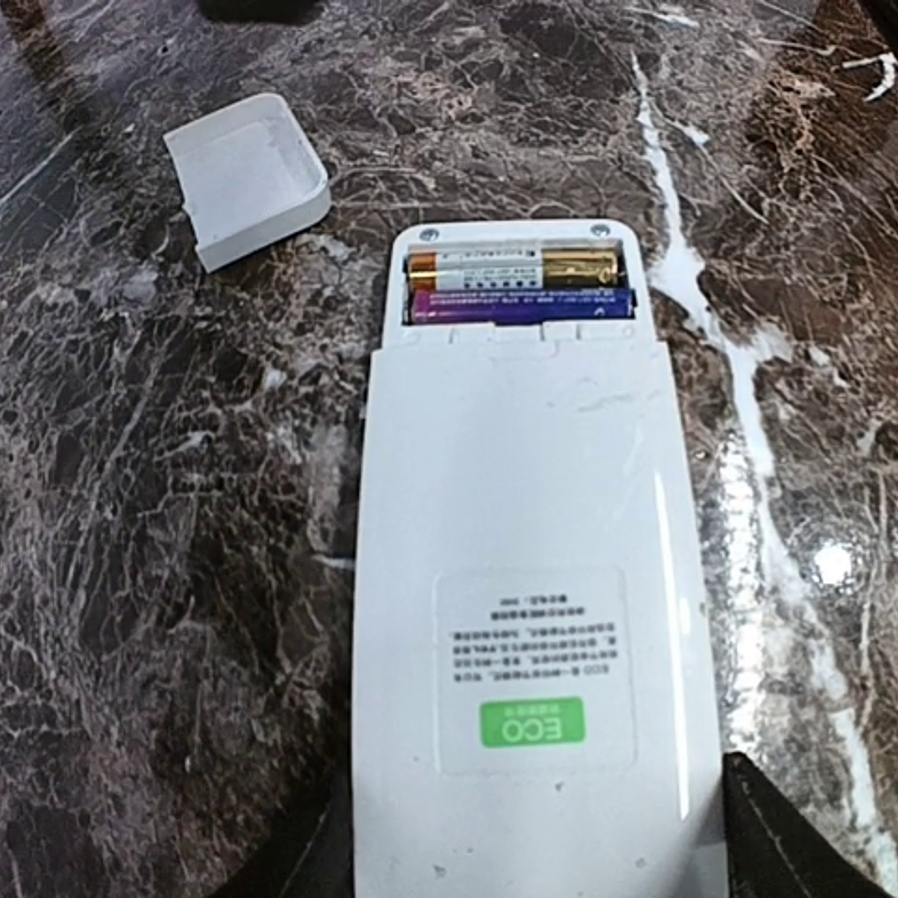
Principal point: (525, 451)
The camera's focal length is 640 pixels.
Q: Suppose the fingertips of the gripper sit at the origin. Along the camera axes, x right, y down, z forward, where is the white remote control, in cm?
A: (-0.4, -2.9, 0.1)
